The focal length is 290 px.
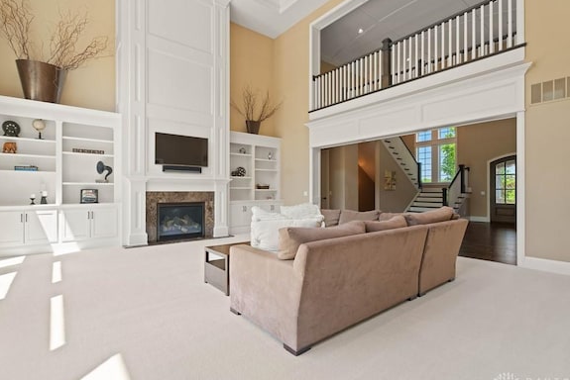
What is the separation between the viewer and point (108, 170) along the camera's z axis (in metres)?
5.63

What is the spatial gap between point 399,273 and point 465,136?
10347 mm

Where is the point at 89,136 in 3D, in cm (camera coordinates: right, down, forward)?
(-380, -105, 564)

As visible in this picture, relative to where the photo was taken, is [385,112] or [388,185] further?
[388,185]

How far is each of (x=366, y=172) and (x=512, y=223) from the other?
4956 mm

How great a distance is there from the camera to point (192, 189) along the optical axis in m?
6.38

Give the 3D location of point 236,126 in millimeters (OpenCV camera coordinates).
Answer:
(-1319, -1739, 7880)

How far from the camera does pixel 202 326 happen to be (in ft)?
7.61

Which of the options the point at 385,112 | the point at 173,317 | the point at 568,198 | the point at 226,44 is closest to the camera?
the point at 173,317

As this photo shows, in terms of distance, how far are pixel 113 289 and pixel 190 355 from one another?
1746 millimetres

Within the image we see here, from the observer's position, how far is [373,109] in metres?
5.94

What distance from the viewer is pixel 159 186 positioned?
5909 millimetres

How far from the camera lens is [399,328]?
2.29 metres

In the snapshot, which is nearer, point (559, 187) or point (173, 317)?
point (173, 317)

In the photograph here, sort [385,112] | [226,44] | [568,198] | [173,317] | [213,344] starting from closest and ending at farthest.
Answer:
[213,344]
[173,317]
[568,198]
[385,112]
[226,44]

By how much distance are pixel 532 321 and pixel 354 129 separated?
15.1 feet

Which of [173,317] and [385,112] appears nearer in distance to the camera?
[173,317]

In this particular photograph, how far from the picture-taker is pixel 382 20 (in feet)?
23.9

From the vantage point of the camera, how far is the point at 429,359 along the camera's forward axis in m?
1.87

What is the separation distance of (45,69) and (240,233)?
492 cm

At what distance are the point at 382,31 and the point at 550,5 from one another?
14.2 feet

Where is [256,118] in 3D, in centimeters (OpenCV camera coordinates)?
(-81, -204, 821)

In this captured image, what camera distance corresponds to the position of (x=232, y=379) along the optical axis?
1668mm
